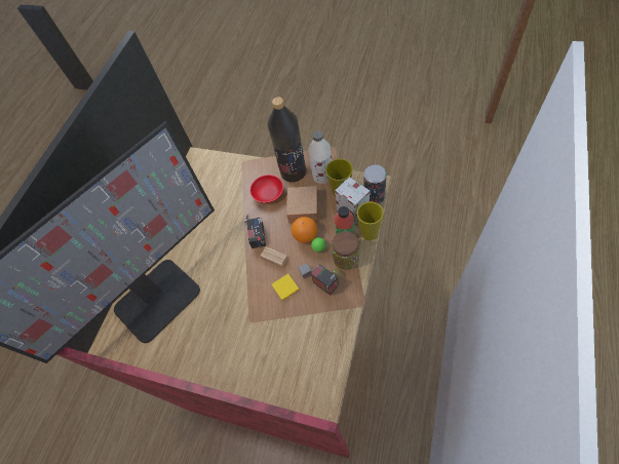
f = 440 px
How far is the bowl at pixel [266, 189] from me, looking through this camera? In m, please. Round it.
1.4 m.

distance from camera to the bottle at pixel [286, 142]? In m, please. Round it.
1.3 m.

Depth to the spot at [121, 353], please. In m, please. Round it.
1.2 m.

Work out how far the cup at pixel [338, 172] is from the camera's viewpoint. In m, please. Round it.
1.4 m.

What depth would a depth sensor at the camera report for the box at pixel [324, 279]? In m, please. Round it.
1.2 m.

